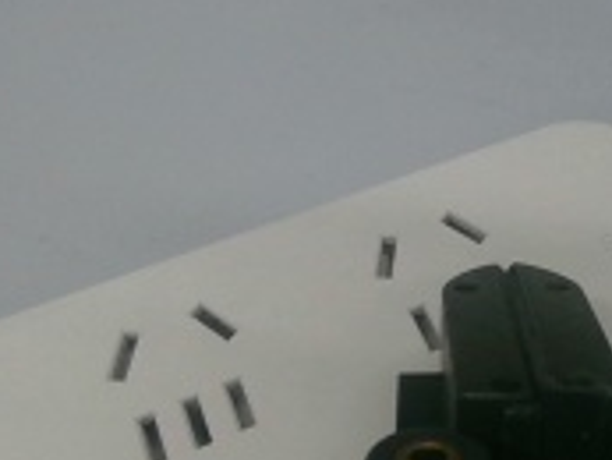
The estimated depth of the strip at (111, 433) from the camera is 11.2 centimeters.
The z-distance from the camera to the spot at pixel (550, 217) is 12.5 centimeters.
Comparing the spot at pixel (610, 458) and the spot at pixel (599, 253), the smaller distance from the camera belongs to the spot at pixel (610, 458).
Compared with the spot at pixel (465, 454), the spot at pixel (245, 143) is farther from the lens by 11.6 centimeters.
